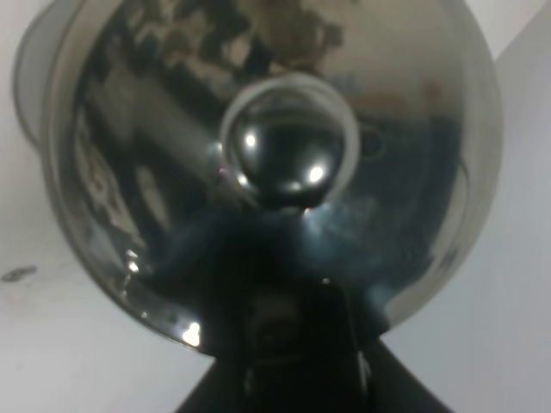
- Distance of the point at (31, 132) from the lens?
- 20.1 centimetres
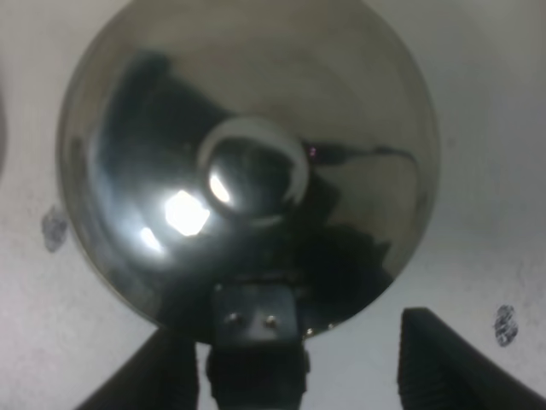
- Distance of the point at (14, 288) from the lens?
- 19.3 centimetres
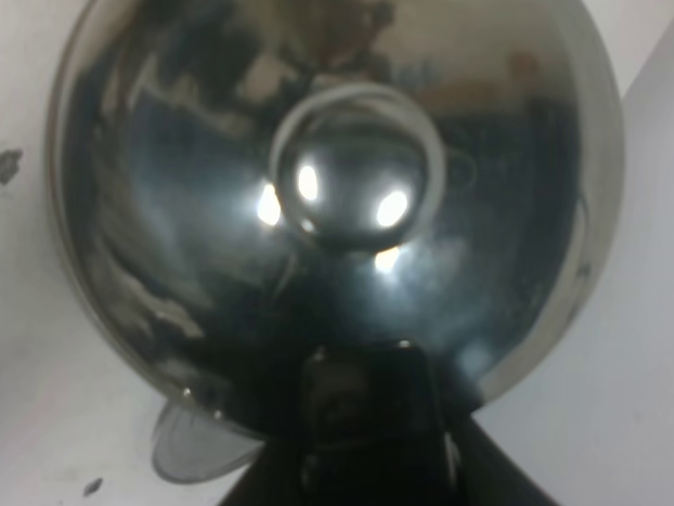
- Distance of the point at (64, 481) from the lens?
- 30.7 centimetres
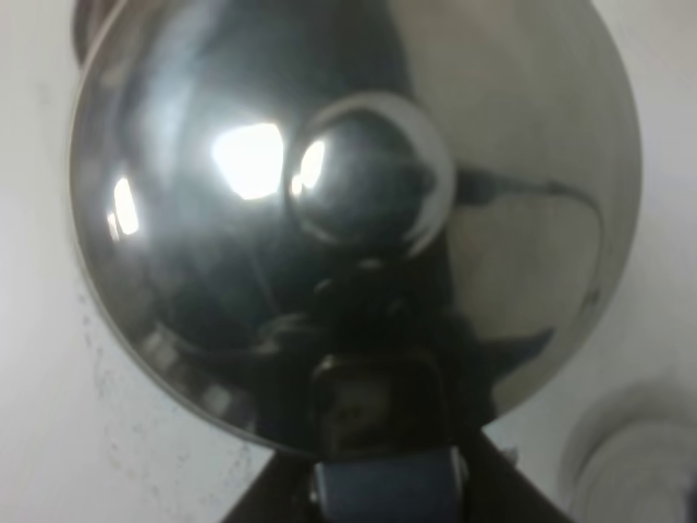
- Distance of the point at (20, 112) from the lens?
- 29.1 centimetres
